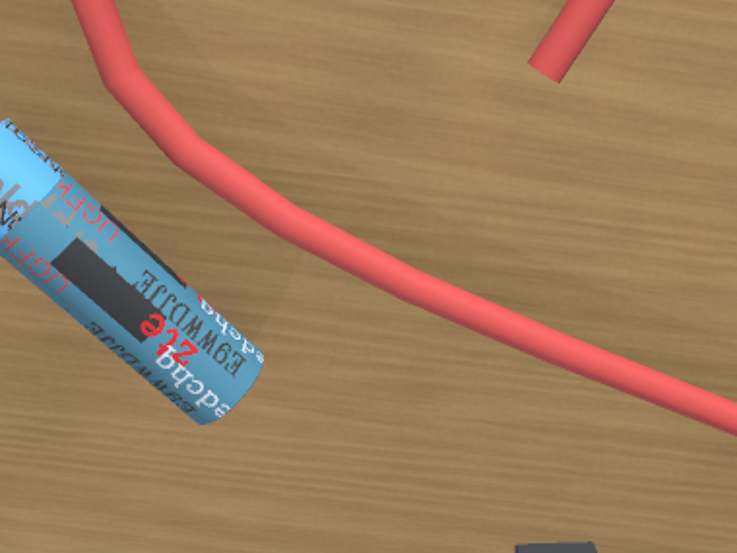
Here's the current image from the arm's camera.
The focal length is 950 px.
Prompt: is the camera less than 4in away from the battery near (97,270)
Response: No.

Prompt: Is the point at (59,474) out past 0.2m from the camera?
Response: No.

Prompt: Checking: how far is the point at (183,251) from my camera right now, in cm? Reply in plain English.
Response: The distance between the lens and the point at (183,251) is 14.3cm.

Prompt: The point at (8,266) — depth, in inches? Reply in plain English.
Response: The range from the camera to the point at (8,266) is 5.6in.

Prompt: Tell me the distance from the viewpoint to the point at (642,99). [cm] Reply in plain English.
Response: In camera coordinates, the point at (642,99) has a depth of 13.4cm.

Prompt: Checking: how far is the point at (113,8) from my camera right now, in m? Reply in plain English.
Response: The distance from the camera to the point at (113,8) is 0.123m.

